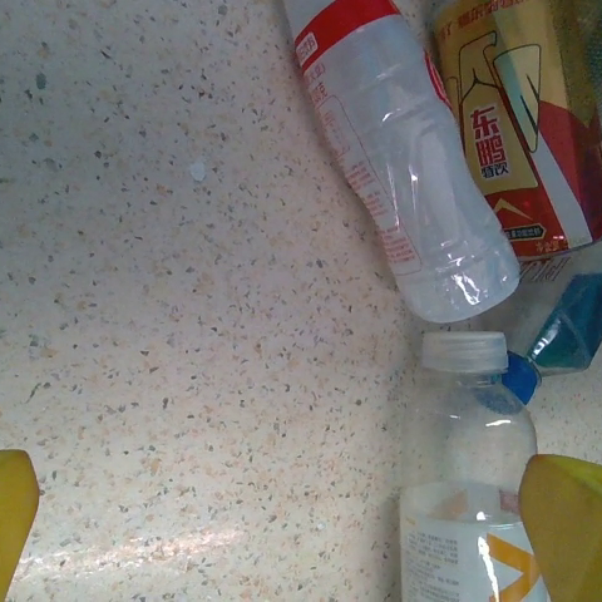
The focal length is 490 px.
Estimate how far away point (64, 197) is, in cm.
17.1
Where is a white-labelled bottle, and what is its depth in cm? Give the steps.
Position in the image: (374, 87)
Opposite edges: (345, 172), (456, 125)
Size in pixels = sqrt((456 - 345)^2 + (172 - 125)^2) = 121 px
Actual size: about 4.9 cm
Distance from the camera = focal length * actual size / size in pixels = 490 * 4.9 / 121 = 19.8 cm
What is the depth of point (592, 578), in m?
0.073
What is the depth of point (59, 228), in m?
0.170
